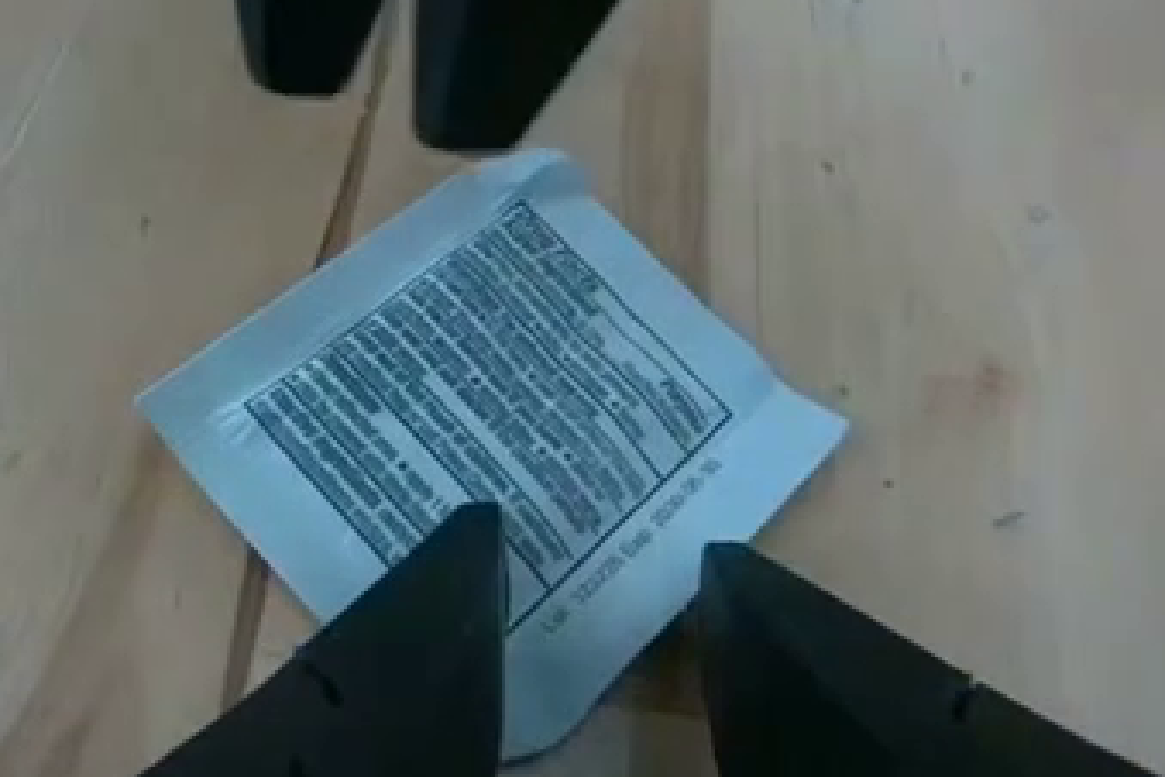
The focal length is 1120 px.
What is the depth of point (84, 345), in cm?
10.2
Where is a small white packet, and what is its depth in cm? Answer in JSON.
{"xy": [493, 362], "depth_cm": 11.0}
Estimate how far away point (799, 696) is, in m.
0.079
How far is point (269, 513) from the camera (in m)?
0.098
